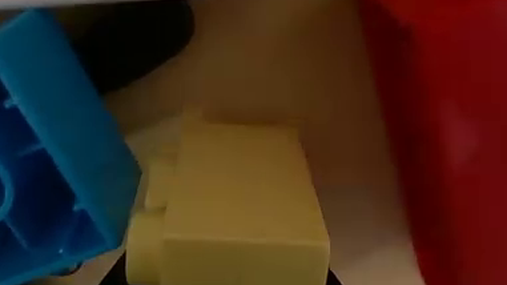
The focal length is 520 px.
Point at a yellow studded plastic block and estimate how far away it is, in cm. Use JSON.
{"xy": [226, 235], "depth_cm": 6.0}
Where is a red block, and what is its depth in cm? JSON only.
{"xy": [493, 37], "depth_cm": 5.7}
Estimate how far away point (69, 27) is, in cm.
8.8
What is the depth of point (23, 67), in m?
0.066
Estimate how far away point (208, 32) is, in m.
0.088
